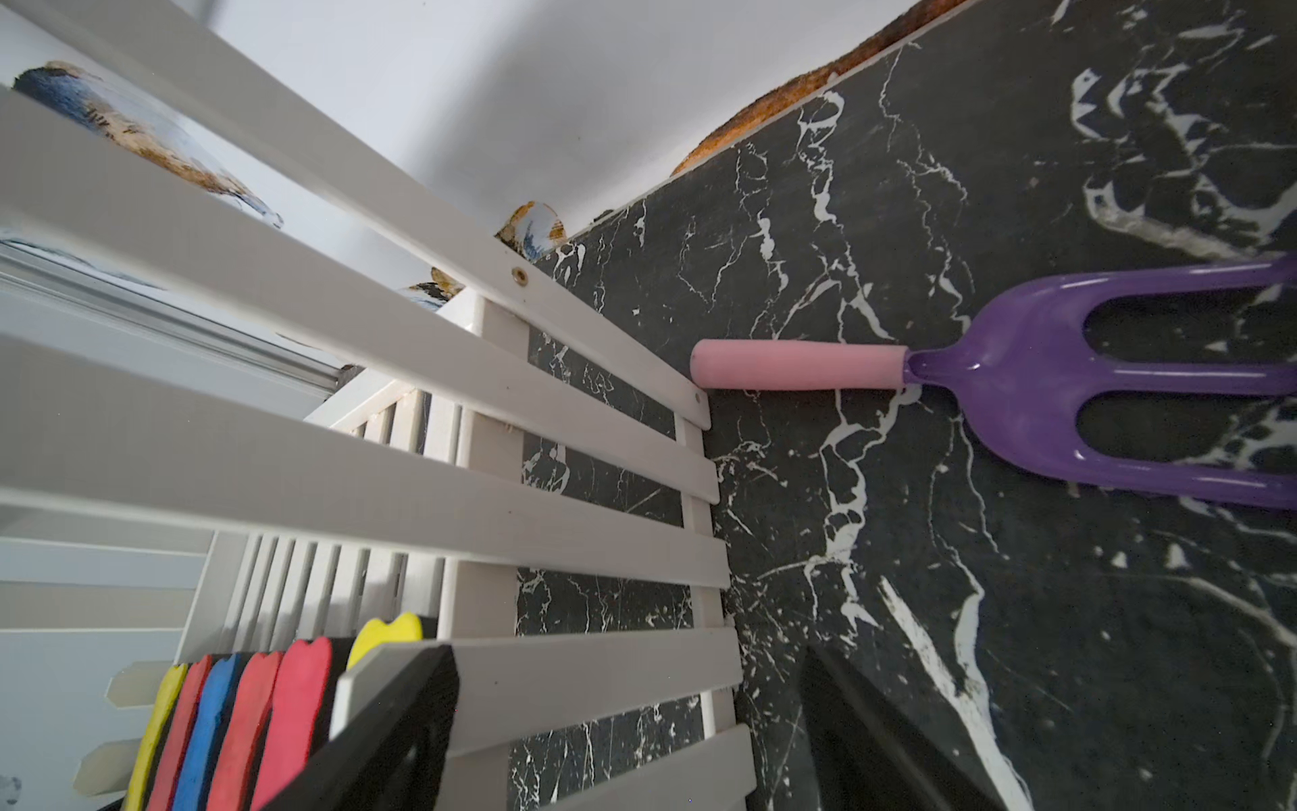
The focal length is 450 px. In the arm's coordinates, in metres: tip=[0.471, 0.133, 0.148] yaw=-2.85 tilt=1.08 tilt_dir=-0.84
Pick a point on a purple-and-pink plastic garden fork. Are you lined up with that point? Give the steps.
Purple-and-pink plastic garden fork: at (1024, 370)
Spot straight below the gripper: (829, 662)
Gap right in the picture ≈ 0.091 m
Gap up in the picture ≈ 0.090 m
Picture right, in the arm's axes = (cos(yaw), sin(yaw)) = (cos(-2.85), sin(-2.85)) = (-0.958, -0.287)
Picture up, in the arm's axes = (-sin(yaw), cos(yaw)) = (0.287, -0.958)
Move = gap right × picture right + gap up × picture up = 0.091 × (-0.958, -0.287) + 0.090 × (0.287, -0.958) = (-0.061, -0.112) m
Goal = tip + move = (0.471, 0.133) + (-0.061, -0.112) = (0.410, 0.021) m
Distance to move = √((-0.061)² + (-0.112)²) = 0.128 m
Lined up (within 0.02 m)? 0.128 ≥ 0.02, so no
